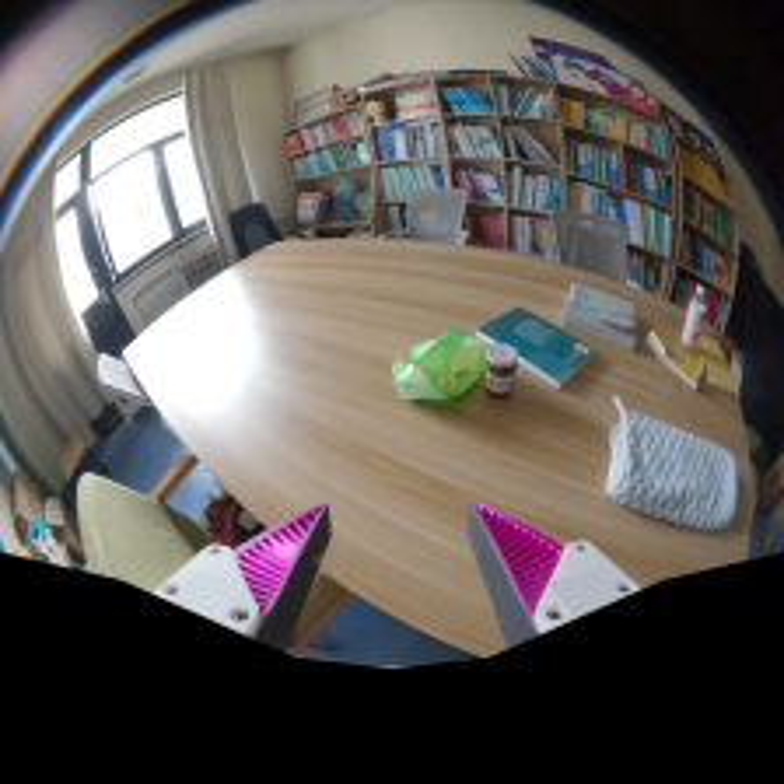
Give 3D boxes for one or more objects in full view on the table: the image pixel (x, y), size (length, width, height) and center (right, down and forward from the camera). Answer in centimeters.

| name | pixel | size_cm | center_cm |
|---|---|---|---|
| small brown jar | [502, 362] | [5.5, 5.3, 9.1] | [19.4, -3.1, 53.4] |

